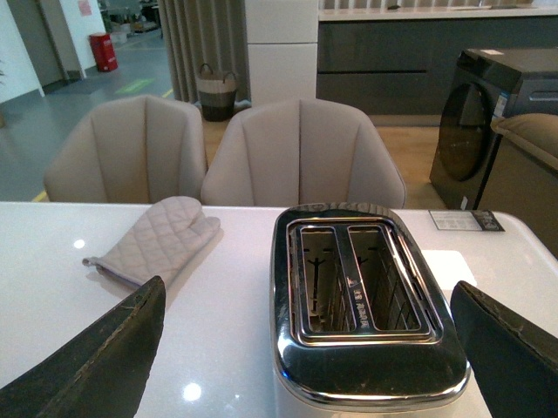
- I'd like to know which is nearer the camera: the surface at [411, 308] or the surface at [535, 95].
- The surface at [411, 308] and the surface at [535, 95] differ in depth, and the closer of them is the surface at [411, 308].
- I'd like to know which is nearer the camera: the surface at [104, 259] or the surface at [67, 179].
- The surface at [104, 259] and the surface at [67, 179] differ in depth, and the closer of them is the surface at [104, 259].
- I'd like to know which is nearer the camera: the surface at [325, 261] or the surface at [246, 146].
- The surface at [325, 261] and the surface at [246, 146] differ in depth, and the closer of them is the surface at [325, 261].
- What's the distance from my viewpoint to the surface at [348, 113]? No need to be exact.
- The surface at [348, 113] lies at roughly 883 mm from the camera.
